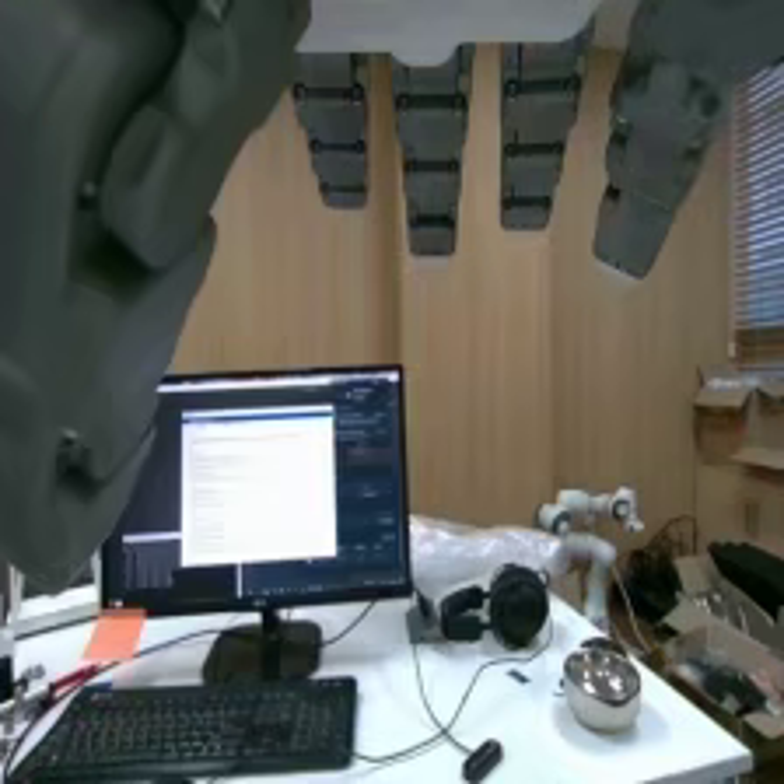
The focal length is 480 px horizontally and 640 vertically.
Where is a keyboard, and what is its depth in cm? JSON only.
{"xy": [194, 726], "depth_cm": 69.7}
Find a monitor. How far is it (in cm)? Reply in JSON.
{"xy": [264, 491], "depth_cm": 88.6}
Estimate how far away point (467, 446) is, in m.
2.60
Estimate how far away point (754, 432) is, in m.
2.81
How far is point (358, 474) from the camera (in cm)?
90.4
